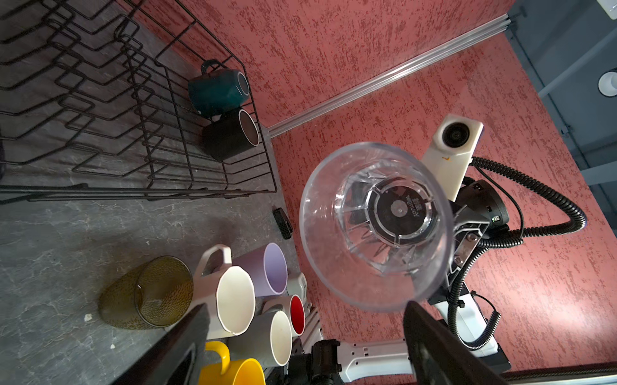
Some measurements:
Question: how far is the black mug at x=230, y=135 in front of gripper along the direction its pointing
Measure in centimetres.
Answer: Around 40.5 cm forward.

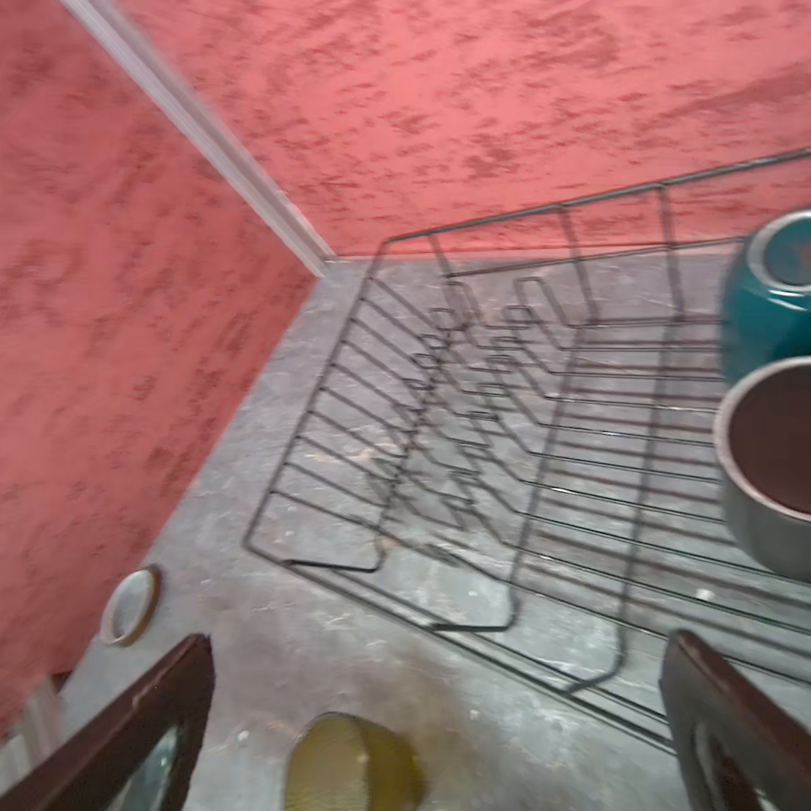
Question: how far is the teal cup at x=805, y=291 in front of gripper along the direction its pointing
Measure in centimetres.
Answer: Around 16.5 cm forward.

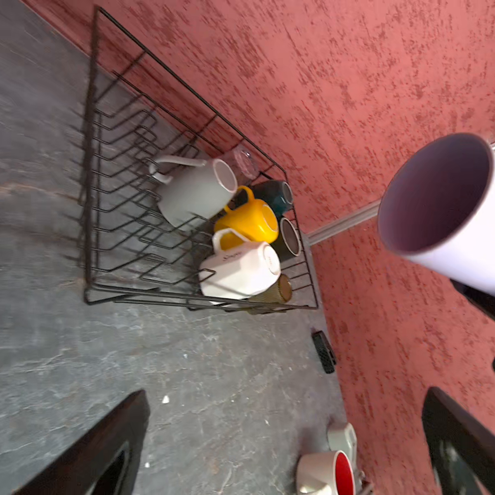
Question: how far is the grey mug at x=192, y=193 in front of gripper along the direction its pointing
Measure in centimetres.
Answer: Around 32.9 cm forward.

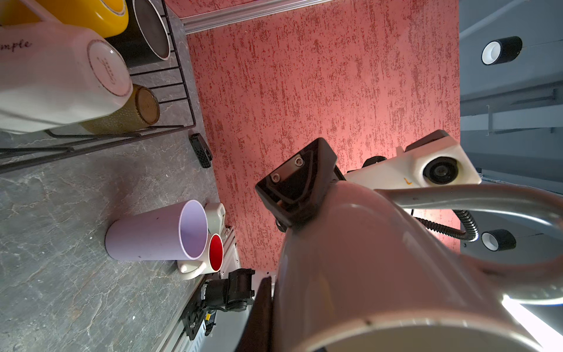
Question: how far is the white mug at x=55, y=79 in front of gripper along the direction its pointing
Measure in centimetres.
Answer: Around 11.4 cm forward.

